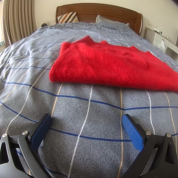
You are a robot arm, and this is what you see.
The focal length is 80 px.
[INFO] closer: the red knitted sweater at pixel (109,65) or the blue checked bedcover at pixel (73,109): the blue checked bedcover
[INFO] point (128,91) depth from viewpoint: 4.7 in
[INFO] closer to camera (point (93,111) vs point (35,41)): point (93,111)
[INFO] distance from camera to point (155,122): 3.1 in
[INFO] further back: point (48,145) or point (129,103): point (129,103)
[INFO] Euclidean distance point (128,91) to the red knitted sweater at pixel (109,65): 2.0 in
